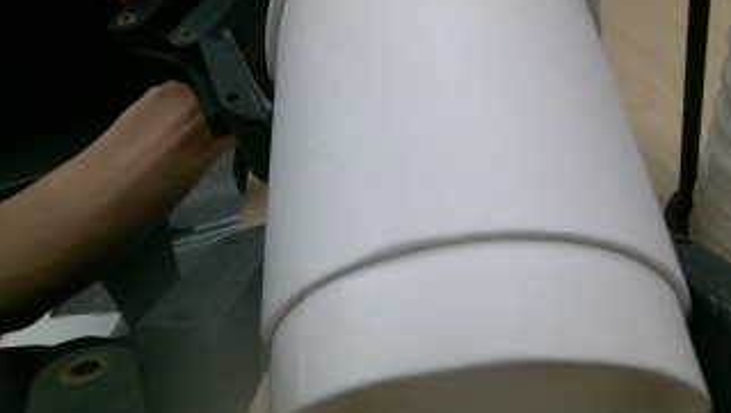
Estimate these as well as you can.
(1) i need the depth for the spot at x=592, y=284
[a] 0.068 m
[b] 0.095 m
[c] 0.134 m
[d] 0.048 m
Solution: d
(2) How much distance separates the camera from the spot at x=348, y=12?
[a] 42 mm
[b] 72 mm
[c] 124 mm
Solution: b
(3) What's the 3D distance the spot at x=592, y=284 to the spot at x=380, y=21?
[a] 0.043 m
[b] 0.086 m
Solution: a
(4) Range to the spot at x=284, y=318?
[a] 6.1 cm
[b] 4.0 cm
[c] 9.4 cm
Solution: a
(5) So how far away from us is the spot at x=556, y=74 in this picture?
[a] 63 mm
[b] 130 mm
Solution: a
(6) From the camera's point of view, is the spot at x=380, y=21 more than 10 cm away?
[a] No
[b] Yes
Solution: a
